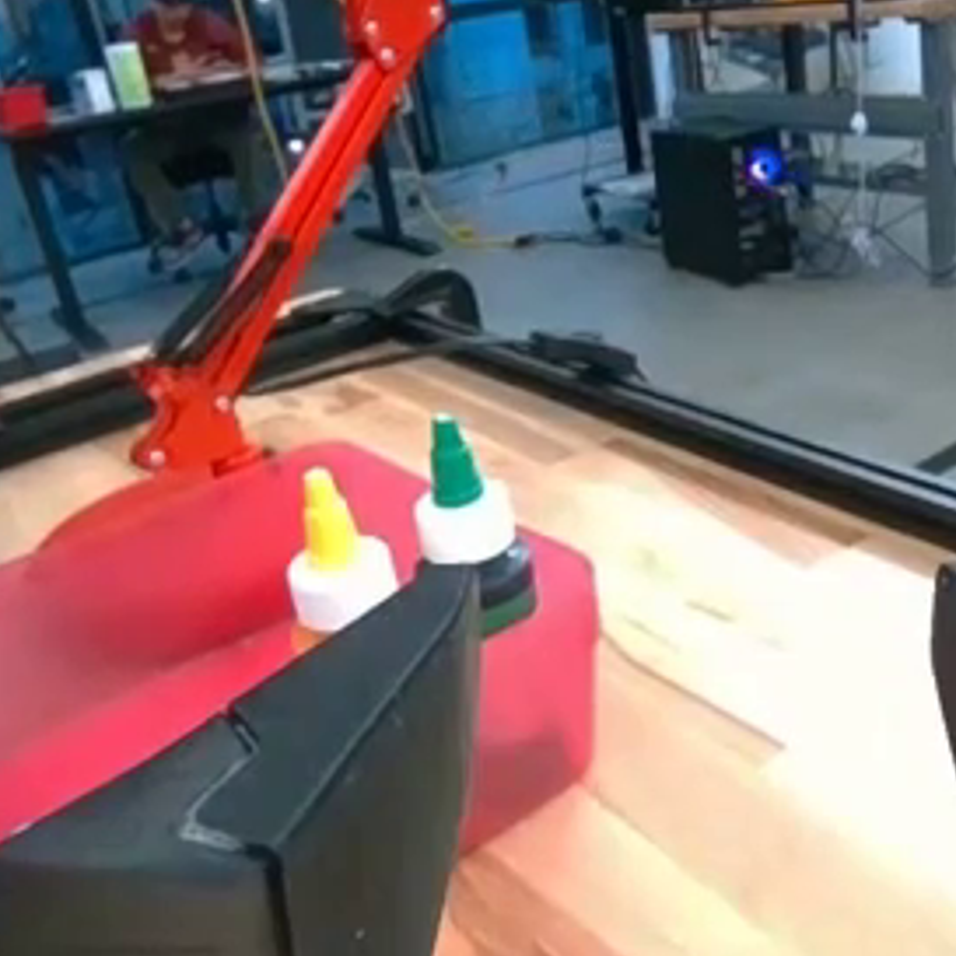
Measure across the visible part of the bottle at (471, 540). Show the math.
True size ~ 5.5 cm
Endpoints: (435, 443), (503, 627)
Size in the image = sqrt((503 - 435)**2 + (627 - 443)**2) = 196 px
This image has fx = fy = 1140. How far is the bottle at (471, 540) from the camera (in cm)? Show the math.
Depth = focal length * true size / size in the image = 1140 * 5.5 / 196 = 32.0 cm
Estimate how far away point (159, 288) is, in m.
3.72
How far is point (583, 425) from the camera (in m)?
0.62
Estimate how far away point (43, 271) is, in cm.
371.3
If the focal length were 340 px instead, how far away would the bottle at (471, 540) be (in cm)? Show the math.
Depth = focal length * true size / size in the image = 340 * 5.5 / 196 = 9.5 cm
